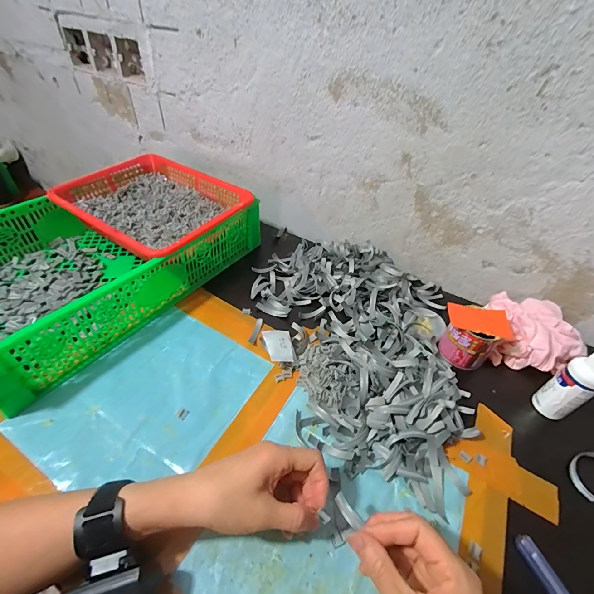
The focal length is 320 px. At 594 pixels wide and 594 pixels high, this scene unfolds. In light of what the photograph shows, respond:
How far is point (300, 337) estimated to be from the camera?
0.482 metres

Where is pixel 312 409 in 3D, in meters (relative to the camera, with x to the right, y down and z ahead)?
(0.019, 0.142, 0.404)

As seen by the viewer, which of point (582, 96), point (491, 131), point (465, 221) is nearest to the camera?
point (582, 96)

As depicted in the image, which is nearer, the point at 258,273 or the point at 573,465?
the point at 573,465

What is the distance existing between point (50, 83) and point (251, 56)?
2.251 feet

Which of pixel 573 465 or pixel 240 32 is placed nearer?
pixel 573 465

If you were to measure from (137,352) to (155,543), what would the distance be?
0.238m

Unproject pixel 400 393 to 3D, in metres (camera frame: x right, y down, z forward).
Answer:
(0.131, 0.122, 0.405)

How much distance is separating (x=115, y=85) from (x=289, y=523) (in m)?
0.912

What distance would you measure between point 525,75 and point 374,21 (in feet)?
0.670

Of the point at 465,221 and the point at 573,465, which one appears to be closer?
the point at 573,465

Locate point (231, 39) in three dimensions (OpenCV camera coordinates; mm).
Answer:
(-110, -434, 538)

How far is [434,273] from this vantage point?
59.2 cm

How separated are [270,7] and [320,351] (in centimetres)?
51.8

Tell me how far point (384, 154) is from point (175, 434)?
504mm

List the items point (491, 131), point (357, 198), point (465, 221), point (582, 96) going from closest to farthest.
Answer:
1. point (582, 96)
2. point (491, 131)
3. point (465, 221)
4. point (357, 198)

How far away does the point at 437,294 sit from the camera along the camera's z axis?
0.581 meters

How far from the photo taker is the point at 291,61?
0.509 metres

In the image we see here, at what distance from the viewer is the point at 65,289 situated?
49.9 centimetres

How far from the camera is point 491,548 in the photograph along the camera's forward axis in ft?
1.025

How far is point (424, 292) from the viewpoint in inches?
23.01

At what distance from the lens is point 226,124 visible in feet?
2.110

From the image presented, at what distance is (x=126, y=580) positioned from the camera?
24.3cm
